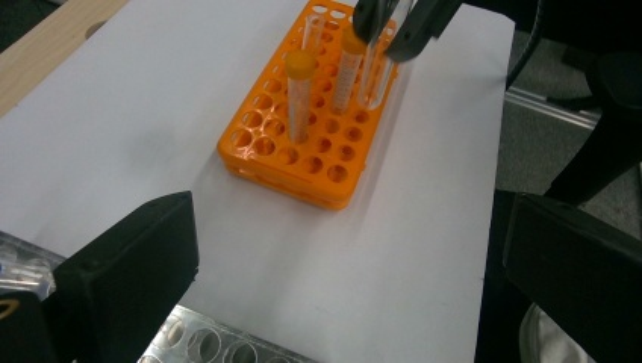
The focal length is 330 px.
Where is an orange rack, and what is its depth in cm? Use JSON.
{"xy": [312, 170], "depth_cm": 29.0}
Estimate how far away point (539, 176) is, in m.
1.16
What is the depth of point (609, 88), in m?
0.36
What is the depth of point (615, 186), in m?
1.16
